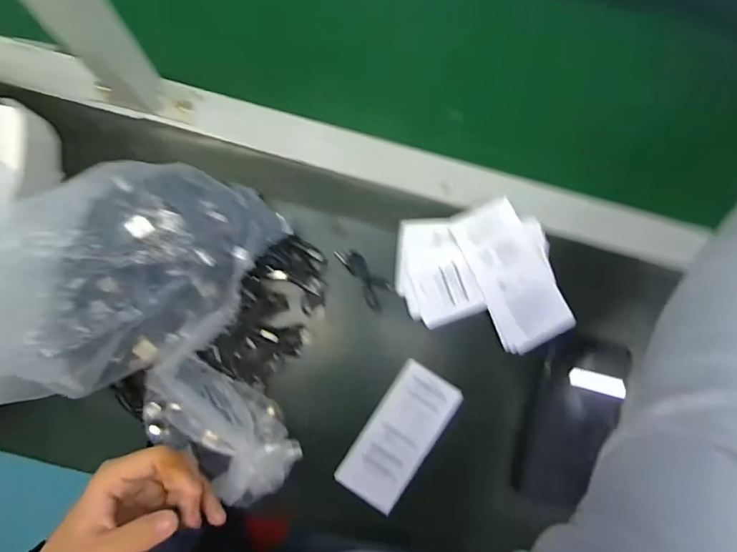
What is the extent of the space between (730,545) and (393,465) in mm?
236

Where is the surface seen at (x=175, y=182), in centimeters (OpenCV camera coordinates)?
(-13.4, -6.5, 32.0)

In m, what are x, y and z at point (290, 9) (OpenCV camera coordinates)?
(-0.119, -0.405, 0.699)

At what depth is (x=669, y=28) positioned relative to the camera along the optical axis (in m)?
0.555

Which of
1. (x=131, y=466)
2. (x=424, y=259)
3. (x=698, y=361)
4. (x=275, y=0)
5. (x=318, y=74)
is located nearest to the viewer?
(x=698, y=361)

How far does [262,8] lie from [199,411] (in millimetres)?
611

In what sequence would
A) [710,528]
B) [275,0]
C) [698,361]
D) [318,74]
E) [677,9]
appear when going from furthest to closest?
[318,74] > [275,0] > [677,9] > [698,361] > [710,528]

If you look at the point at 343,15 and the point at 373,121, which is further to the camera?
the point at 373,121

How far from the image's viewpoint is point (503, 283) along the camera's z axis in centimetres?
40.2

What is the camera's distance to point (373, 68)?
2.520ft

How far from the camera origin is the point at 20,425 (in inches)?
14.71

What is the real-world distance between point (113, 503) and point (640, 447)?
329mm

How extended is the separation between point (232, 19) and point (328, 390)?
21.96 inches

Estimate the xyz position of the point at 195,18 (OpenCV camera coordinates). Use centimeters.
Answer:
(-24.3, -36.2, 64.6)

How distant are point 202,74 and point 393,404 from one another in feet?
1.869

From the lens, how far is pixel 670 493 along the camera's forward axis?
0.241 metres

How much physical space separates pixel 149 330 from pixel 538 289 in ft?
1.030

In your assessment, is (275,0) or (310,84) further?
(310,84)

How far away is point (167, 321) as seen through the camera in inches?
13.04

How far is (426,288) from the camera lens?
401mm

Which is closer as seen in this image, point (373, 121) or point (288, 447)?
point (288, 447)

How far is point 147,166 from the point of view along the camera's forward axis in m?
0.310

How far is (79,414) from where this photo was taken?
1.340 feet
